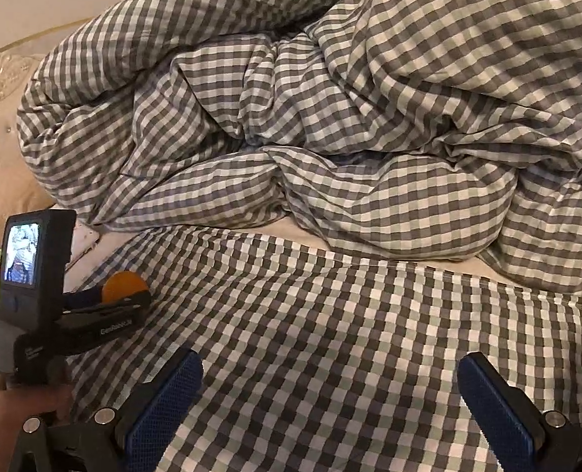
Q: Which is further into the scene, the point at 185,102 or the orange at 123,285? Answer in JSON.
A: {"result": "point at 185,102"}
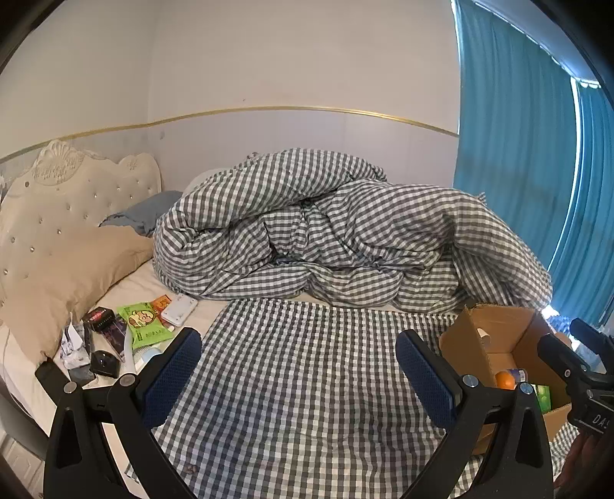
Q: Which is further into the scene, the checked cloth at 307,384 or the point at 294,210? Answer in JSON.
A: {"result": "point at 294,210"}
